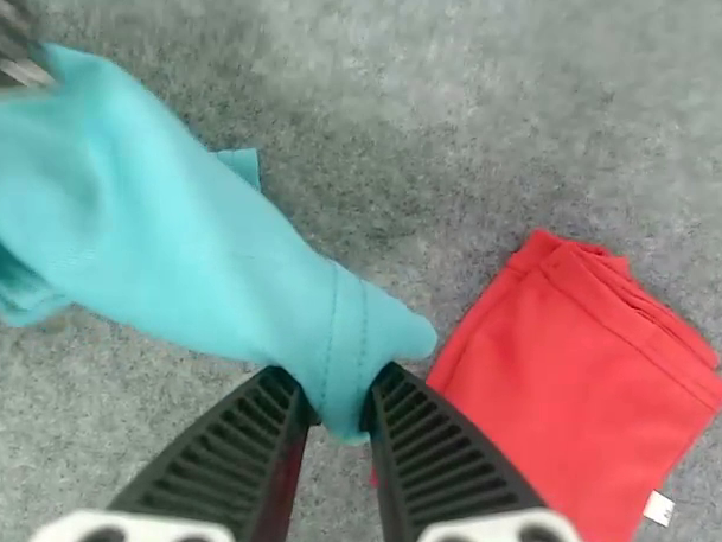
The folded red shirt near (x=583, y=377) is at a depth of 29 centimeters.
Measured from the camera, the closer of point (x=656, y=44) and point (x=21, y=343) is point (x=21, y=343).
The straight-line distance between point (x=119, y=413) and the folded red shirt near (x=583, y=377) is 24 centimeters.
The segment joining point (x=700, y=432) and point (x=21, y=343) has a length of 37 centimeters.
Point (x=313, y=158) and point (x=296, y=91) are 3 centimeters apart.
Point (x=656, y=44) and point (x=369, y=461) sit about 29 centimeters from each other.
